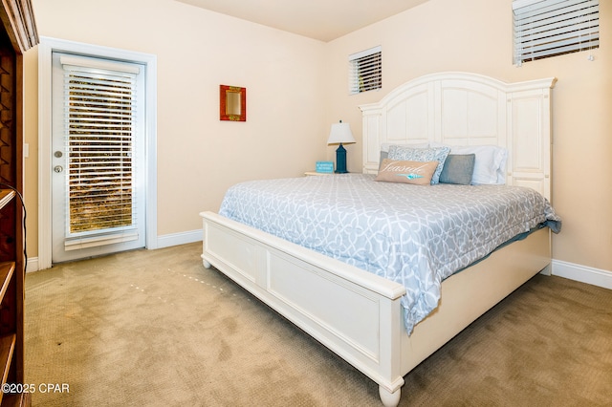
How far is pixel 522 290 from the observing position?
245 centimetres

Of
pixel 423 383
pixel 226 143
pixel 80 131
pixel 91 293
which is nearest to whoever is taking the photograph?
pixel 423 383

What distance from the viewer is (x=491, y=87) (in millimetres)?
2906

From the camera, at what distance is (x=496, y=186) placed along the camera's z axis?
2537 mm

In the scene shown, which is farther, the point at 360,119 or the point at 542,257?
the point at 360,119

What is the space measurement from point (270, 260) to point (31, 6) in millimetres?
1516

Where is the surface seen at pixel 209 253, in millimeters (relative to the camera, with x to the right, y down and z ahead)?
(-797, 416, 2826)

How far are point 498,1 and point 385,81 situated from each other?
1.30 metres

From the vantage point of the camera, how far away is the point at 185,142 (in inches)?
145

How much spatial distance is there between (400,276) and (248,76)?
3.43 meters

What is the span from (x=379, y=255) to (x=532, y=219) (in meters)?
1.57

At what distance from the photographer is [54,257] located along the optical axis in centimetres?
308

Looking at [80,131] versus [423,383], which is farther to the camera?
[80,131]

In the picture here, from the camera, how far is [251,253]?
225 centimetres

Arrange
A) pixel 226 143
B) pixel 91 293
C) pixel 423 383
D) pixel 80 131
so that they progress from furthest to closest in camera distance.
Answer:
pixel 226 143
pixel 80 131
pixel 91 293
pixel 423 383

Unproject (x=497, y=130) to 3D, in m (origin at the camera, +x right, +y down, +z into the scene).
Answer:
(1.62, -0.62, 2.88)

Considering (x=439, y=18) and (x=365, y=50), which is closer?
(x=439, y=18)

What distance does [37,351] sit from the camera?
1713mm

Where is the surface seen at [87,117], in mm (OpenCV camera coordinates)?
(-2011, -787, 3135)

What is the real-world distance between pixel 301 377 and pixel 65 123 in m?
2.99

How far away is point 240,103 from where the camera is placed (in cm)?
405

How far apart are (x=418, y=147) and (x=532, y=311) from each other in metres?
1.66

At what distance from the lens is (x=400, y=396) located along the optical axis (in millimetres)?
1393
